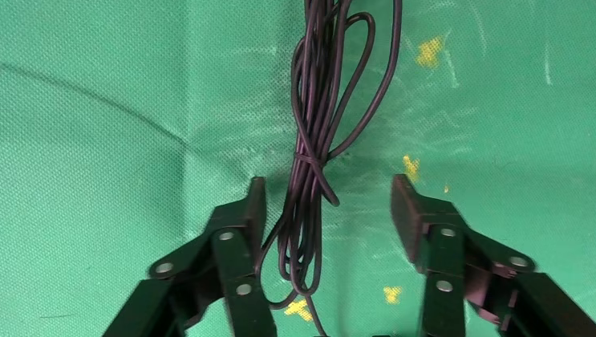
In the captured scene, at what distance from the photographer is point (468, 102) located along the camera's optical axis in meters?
0.192

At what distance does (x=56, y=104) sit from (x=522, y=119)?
0.242m

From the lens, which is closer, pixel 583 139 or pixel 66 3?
pixel 66 3

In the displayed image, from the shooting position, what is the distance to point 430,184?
202 mm

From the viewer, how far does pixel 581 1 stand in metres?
0.185

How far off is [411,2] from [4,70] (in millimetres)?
188

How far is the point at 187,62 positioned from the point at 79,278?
0.127m

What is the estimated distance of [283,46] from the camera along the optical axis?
0.559 feet

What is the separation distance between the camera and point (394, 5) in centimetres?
16.3

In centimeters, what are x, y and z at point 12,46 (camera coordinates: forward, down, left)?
(15.3, -5.2, 12.2)

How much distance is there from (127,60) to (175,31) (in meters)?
0.026

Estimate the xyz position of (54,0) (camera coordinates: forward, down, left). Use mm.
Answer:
(152, -71, 102)

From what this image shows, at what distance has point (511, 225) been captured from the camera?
8.43 inches

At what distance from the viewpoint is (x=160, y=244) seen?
188mm

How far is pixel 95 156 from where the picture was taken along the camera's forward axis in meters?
0.171

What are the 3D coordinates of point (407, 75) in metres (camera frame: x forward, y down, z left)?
(0.184, -0.049, -0.058)

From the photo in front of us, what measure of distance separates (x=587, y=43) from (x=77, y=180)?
280mm

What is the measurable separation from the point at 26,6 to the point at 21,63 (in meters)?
0.024

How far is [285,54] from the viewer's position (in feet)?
0.563
